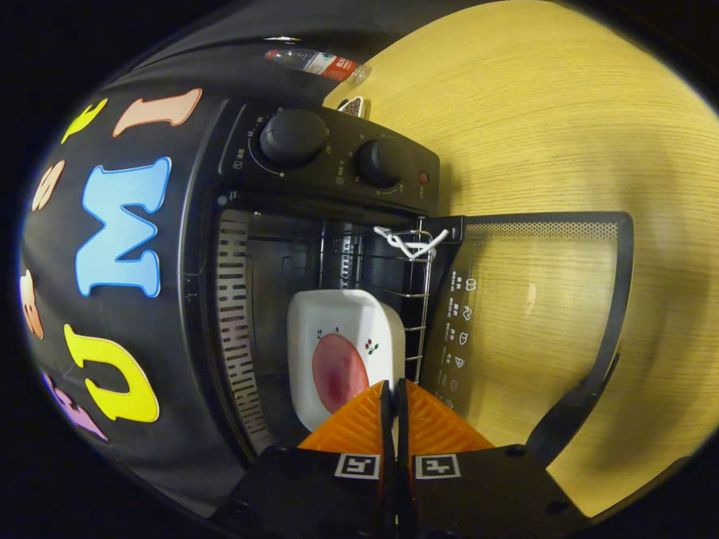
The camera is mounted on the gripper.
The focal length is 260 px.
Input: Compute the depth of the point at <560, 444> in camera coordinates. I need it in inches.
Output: 3.3 in.
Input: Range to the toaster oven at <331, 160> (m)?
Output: 0.136 m.
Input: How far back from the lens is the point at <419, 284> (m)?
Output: 0.180 m.
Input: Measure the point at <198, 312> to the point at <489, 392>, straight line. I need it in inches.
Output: 7.9 in.
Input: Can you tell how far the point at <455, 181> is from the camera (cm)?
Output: 20.2 cm.
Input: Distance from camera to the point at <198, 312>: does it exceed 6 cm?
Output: Yes.
